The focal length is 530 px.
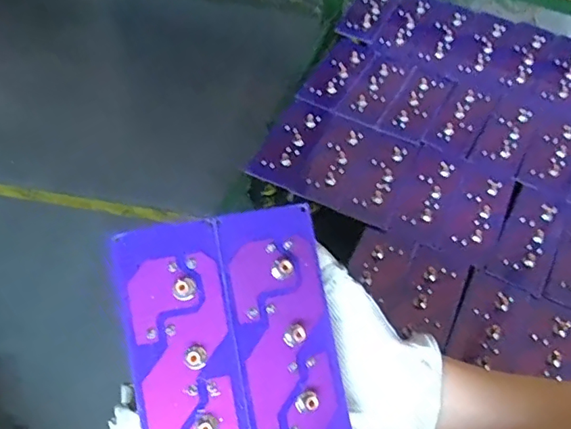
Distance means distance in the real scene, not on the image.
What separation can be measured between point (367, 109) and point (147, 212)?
1.27 m

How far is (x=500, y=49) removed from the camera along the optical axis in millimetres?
742

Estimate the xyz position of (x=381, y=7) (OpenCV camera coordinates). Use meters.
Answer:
(0.136, -0.295, 0.787)

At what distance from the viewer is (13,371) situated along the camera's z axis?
1.44 meters

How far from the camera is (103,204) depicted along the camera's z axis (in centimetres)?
178.8

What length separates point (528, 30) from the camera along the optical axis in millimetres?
751

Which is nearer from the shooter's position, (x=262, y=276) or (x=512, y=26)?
(x=262, y=276)

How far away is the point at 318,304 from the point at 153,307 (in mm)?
87

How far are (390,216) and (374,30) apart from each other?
321 mm

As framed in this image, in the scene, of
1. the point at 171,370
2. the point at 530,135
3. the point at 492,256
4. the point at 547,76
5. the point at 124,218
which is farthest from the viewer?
the point at 124,218

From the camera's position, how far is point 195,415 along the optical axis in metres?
0.26

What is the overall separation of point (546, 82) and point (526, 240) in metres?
0.27

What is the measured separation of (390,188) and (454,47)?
0.935ft

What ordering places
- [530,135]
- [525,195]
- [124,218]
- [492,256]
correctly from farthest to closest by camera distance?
[124,218] → [530,135] → [525,195] → [492,256]

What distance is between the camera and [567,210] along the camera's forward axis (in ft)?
1.93

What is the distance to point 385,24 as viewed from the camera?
2.501 feet

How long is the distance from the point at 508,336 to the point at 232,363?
0.32 meters

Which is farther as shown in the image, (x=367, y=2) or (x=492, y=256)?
(x=367, y=2)

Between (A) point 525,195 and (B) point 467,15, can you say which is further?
(B) point 467,15

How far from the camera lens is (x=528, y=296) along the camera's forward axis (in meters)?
0.52

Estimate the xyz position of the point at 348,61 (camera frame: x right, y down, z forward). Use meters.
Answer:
(0.083, -0.200, 0.717)

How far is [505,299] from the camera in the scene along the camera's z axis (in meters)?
0.51

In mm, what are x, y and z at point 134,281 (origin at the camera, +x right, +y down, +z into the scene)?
(-77, 34, 266)
